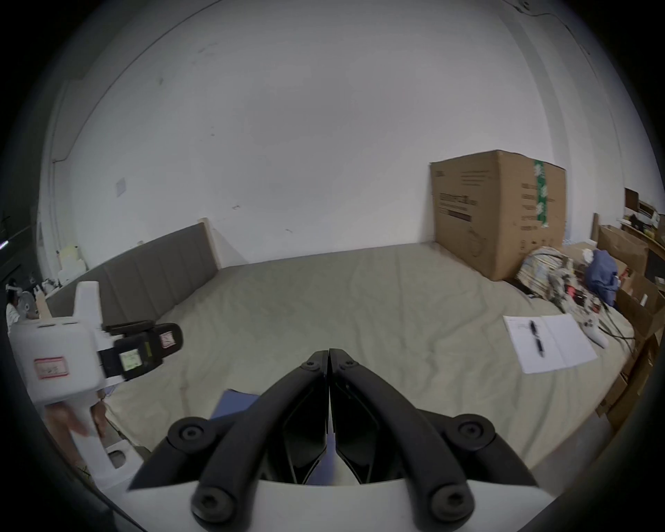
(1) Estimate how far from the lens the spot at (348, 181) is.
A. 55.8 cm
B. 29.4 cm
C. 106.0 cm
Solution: C. 106.0 cm
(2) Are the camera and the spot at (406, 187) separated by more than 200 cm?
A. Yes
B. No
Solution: B. No
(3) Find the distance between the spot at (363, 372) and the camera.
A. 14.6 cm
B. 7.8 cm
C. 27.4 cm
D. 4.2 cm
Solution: B. 7.8 cm
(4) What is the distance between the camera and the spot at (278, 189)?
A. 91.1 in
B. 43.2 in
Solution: B. 43.2 in
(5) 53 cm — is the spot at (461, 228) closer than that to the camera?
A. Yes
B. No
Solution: B. No
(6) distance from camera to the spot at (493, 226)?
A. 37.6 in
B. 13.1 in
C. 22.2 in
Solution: C. 22.2 in
